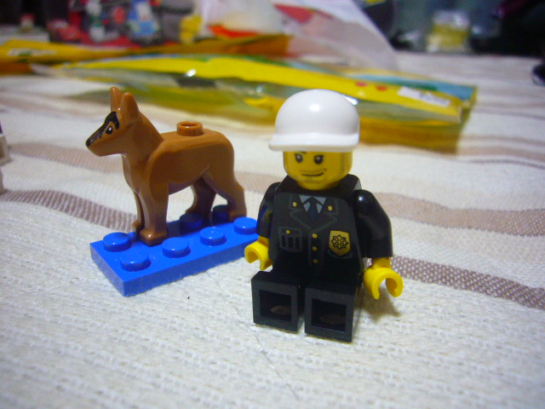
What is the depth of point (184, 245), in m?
0.085
